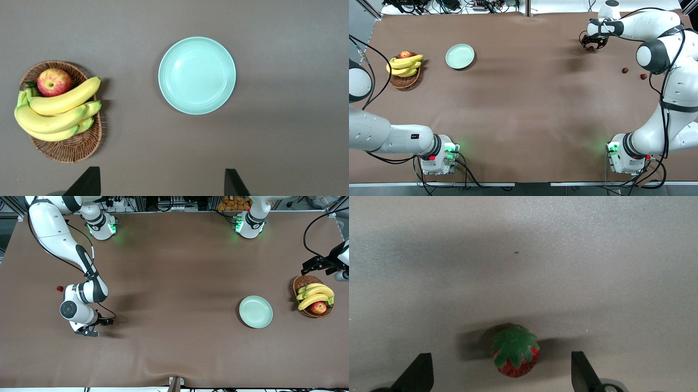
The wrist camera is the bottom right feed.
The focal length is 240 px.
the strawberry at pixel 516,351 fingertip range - 2.7 cm.
